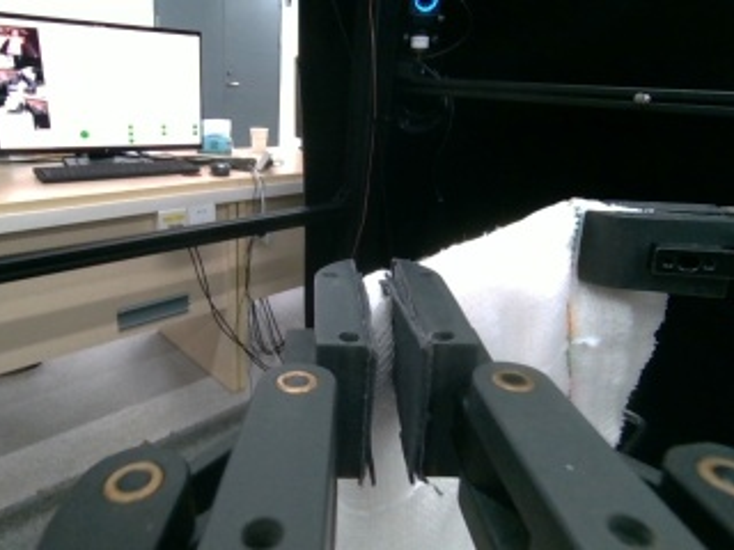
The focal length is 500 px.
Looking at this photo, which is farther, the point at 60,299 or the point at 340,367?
the point at 60,299

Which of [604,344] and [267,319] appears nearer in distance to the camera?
[604,344]

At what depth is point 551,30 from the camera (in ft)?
3.472

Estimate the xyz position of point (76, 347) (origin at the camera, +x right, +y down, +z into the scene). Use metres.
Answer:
(-0.765, 0.191, 1.243)

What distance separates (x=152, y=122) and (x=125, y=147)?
0.385 ft

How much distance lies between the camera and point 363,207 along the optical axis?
1.323 m

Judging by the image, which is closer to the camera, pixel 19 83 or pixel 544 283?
pixel 544 283

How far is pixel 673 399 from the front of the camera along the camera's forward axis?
39.39 inches

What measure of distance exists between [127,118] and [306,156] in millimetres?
629

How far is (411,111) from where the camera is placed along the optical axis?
1.325 metres

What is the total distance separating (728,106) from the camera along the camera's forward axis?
869mm

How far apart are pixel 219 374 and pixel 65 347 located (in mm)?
588

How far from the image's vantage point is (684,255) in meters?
0.156

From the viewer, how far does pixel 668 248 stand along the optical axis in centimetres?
15.6

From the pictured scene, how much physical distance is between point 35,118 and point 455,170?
115.4 cm

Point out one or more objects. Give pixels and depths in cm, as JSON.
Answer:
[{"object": "cloth", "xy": [510, 299], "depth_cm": 16.1}]

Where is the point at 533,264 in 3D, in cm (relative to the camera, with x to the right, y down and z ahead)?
(5.4, -0.3, 16.8)

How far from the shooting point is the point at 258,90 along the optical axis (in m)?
4.596
